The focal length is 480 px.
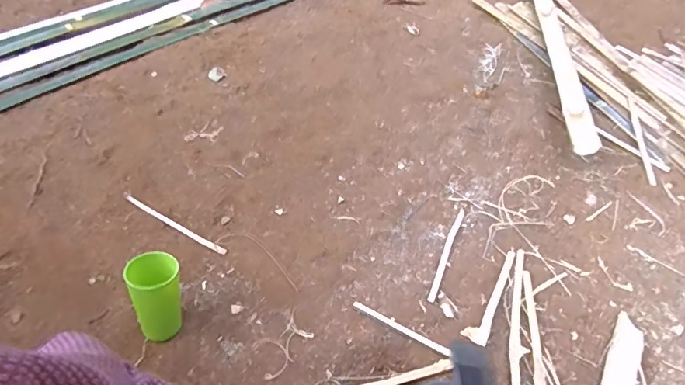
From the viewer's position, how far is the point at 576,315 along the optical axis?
2.660ft

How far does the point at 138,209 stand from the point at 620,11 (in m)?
1.65

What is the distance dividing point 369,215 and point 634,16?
51.34 inches

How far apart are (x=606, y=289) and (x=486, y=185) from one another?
0.970 feet

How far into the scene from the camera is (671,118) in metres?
1.14

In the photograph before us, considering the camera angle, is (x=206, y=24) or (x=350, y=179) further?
(x=206, y=24)

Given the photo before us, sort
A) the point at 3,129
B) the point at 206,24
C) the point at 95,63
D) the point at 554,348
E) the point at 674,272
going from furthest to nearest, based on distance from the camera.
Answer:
the point at 206,24
the point at 95,63
the point at 3,129
the point at 674,272
the point at 554,348

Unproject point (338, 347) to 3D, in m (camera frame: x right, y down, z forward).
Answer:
(-0.007, 0.251, 0.774)

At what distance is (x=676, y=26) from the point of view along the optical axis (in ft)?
5.09

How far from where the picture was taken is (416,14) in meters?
1.48

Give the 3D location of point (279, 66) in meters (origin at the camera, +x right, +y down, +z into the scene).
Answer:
(-0.166, -0.331, 1.252)

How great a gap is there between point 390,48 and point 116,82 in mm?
718

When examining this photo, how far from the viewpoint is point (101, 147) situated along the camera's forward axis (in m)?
1.01

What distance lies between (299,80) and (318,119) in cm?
16.1

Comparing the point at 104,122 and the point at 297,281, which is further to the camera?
the point at 104,122

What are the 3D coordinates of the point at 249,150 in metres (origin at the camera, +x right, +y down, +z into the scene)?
(-0.201, -0.090, 1.036)

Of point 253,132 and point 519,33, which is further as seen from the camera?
point 519,33

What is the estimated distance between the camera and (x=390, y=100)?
117.7 cm

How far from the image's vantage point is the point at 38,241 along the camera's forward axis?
0.87 meters

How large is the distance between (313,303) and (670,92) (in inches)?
41.11

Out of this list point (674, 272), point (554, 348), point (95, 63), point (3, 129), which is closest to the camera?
point (554, 348)

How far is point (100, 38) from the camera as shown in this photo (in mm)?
1240

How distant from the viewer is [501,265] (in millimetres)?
874
